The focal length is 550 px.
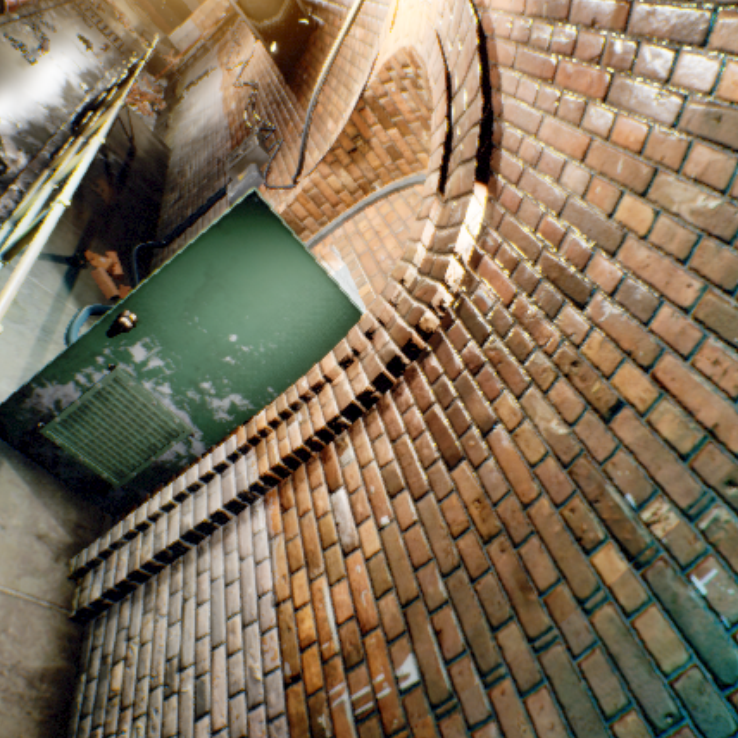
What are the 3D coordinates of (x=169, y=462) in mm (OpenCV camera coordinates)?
(-1247, 575, 3456)

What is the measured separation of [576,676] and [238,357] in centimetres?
229

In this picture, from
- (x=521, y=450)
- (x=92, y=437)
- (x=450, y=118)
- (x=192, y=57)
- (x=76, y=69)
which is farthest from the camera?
(x=192, y=57)

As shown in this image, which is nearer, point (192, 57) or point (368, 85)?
point (368, 85)

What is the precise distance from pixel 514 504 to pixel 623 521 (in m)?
0.37

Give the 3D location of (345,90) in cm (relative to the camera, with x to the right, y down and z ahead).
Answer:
(-20, -233, 447)

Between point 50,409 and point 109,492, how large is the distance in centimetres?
67

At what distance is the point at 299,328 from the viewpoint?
10.2 feet

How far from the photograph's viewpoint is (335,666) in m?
1.97

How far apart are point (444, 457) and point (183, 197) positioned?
6.44 metres

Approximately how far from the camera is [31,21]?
1078 cm

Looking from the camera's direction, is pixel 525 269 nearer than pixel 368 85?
Yes

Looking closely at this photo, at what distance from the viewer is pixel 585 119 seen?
1.74 m

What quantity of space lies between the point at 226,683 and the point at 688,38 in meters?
2.61

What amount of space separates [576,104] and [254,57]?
979 cm

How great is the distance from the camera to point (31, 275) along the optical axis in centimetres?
436

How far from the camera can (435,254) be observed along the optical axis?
2.41 m

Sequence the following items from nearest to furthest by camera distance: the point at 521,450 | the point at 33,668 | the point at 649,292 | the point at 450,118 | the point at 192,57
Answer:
the point at 649,292, the point at 521,450, the point at 450,118, the point at 33,668, the point at 192,57

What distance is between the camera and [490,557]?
1.77 m

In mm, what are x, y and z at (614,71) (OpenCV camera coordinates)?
(724, -883, 1596)

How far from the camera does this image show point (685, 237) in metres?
1.39

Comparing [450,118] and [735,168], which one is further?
[450,118]

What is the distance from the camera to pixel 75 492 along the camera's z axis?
347cm
